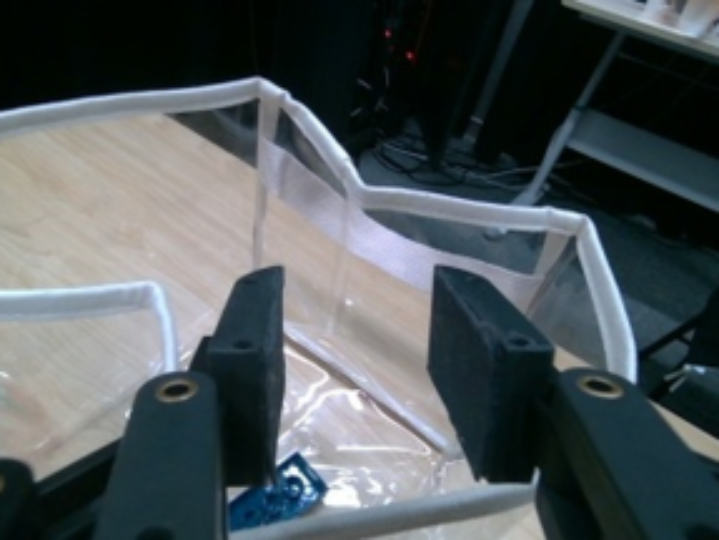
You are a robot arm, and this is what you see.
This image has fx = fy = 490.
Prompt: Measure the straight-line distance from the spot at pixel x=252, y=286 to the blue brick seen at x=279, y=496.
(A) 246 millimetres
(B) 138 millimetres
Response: A

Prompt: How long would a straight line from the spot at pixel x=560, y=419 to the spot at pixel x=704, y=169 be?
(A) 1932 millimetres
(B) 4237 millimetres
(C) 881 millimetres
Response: A

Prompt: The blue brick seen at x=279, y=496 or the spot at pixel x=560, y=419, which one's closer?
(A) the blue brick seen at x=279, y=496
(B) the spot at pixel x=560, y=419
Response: B

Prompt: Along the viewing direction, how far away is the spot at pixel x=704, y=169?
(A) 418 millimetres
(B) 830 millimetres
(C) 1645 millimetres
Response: C

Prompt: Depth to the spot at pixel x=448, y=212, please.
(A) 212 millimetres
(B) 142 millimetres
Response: A

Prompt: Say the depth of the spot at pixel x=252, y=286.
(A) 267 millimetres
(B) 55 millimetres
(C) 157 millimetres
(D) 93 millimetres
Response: D

